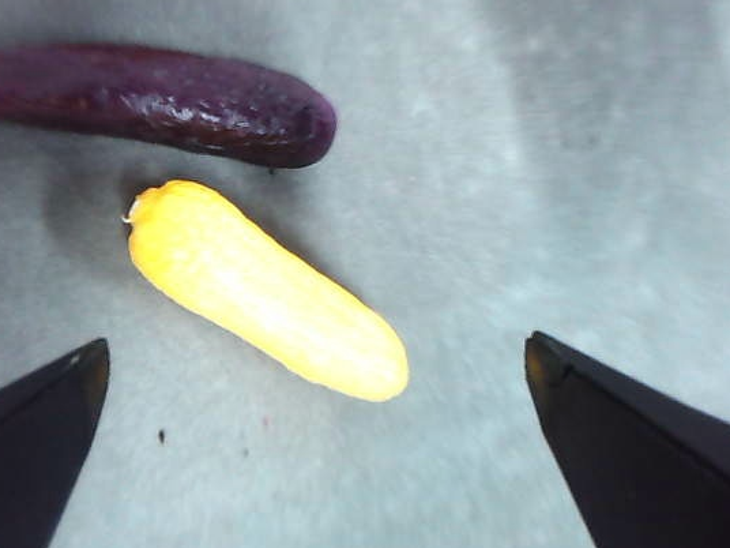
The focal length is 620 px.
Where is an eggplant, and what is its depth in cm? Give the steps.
Position in the image: (207, 105)
Opposite edges: (104, 134), (118, 45)
Span in the image = sqrt((118 - 104)**2 + (134 - 45)**2) = 90 px
Real span ~ 3.6 cm
Depth = focal length * real span / span in the image = 620 * 3.6 / 90 = 24.8 cm
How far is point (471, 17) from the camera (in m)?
0.365
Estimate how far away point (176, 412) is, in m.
0.251
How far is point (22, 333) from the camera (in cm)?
23.3
